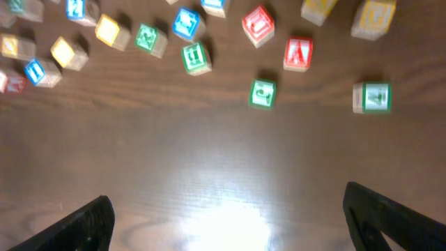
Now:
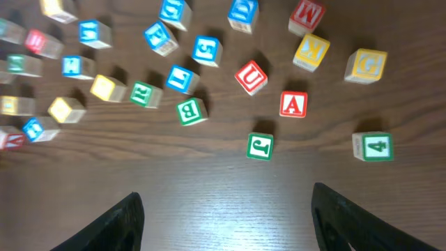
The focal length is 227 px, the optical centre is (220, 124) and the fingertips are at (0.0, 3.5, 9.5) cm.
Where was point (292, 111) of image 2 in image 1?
[296, 61]
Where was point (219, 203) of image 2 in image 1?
[219, 154]
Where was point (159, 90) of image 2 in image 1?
[165, 38]
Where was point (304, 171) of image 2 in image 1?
[304, 123]
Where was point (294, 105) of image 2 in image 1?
[299, 54]
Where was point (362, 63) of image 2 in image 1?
[370, 14]
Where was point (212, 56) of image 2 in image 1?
[221, 3]
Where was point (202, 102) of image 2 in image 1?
[207, 52]
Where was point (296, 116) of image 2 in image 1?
[300, 67]
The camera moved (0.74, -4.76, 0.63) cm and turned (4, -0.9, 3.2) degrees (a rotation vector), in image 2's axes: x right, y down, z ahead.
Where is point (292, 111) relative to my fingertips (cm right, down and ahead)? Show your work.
In image 1: (296, 61)
Lens distortion: small
Without the rotation = (296, 61) rotated by (-4, 0.9, -3.2) degrees = (295, 73)
Disparity in y = 73 - 111 = -38 px
Pixels from centre = 73 - 124 = -51 px
Depth = (focal length · move down - pixels from centre · move ahead) / disparity = (227 · (-4.76) - (-51) · 0.63) / (-38) = (-1080.52 - (-32.13)) / (-38) = -1048.39 / (-38) = 27.6 cm
Right of the camera = (x - centre x) · depth / focal length = (292 - 220) · 27.6 / 227 = 8.8 cm
Down from the camera = (y - centre y) · depth / focal length = (111 - 124) · 27.6 / 227 = -1.6 cm
From the fingertips = (right, down, depth) - fingertips = (8.8, -1.6, 27.6) - (0.0, 3.5, 9.5) = (8.8, -5.1, 18.1) cm
Between the fingers? no
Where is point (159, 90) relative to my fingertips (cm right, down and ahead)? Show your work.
In image 1: (165, 38)
Lens distortion: small
Without the rotation = (165, 38) rotated by (-4, 0.9, -3.2) degrees = (166, 59)
Disparity in y = 59 - 90 = -31 px
Pixels from centre = 59 - 124 = -65 px
Depth = (focal length · move down - pixels from centre · move ahead) / disparity = (227 · (-4.76) - (-65) · 0.63) / (-31) = (-1080.52 - (-40.95)) / (-31) = -1039.57 / (-31) = 33.5 cm
Right of the camera = (x - centre x) · depth / focal length = (159 - 220) · 33.5 / 227 = -9.0 cm
Down from the camera = (y - centre y) · depth / focal length = (90 - 124) · 33.5 / 227 = -5.0 cm
From the fingertips = (right, down, depth) - fingertips = (-9.0, -5.0, 33.5) - (0.0, 3.5, 9.5) = (-9.0, -8.5, 24.0) cm
Between the fingers? no
